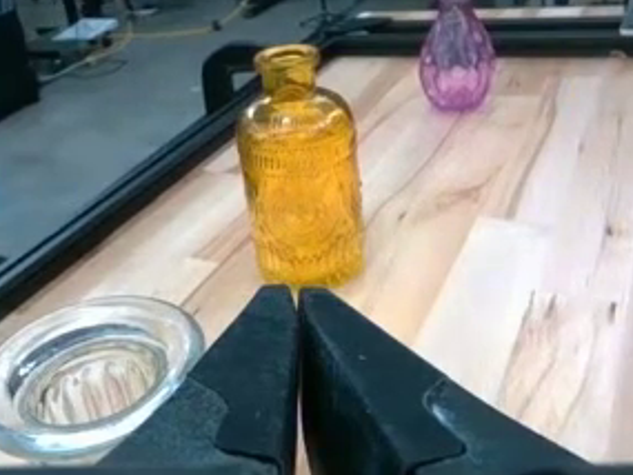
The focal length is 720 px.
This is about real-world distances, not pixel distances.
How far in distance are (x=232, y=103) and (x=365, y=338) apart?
0.598 metres

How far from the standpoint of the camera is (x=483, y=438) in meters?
0.066

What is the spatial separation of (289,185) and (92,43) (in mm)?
4369

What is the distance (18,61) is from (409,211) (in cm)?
351.6

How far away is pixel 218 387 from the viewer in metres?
0.073

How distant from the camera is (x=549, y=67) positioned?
0.687 metres

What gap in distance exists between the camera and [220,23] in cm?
471.7

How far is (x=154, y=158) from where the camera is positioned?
0.564 m

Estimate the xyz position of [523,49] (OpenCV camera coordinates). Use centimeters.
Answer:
(20.2, -18.7, 73.5)

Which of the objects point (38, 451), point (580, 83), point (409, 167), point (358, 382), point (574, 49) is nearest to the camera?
point (358, 382)

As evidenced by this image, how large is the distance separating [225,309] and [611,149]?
30.0cm

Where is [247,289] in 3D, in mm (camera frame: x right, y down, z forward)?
(-41, 30, 415)

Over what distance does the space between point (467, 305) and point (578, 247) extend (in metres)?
0.082

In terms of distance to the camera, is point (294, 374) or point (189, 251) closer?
point (294, 374)

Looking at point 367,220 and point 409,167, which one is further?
point 409,167

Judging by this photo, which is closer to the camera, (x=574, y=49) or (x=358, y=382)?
(x=358, y=382)

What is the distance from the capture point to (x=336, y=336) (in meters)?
0.088

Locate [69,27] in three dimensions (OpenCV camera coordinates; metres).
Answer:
(-1.597, -1.358, 4.436)

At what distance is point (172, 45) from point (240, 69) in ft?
12.508

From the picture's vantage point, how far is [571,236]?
434mm

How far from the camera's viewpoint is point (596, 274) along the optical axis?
39.9 centimetres

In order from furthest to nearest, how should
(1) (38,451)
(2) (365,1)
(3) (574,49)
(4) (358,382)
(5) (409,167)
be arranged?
(2) (365,1), (3) (574,49), (5) (409,167), (1) (38,451), (4) (358,382)

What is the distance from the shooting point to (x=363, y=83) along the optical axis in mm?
716
